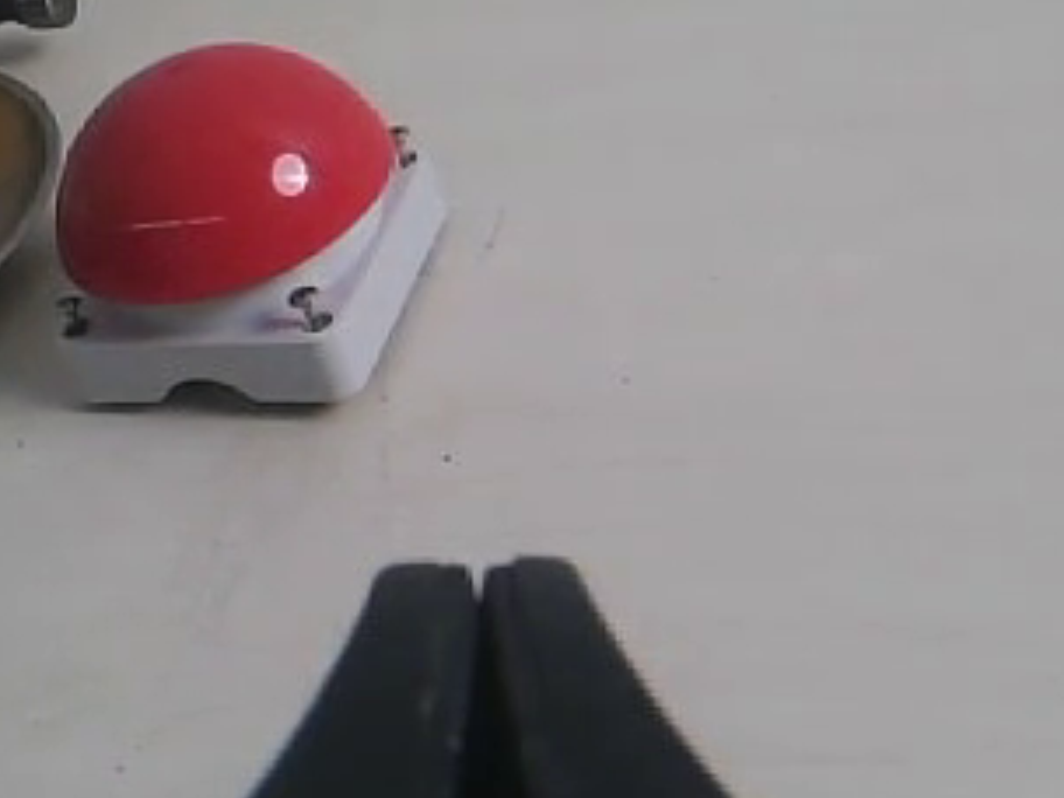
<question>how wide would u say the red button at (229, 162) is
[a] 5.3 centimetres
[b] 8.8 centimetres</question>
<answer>b</answer>
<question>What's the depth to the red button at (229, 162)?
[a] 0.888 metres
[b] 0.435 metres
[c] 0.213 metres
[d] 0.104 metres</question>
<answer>b</answer>
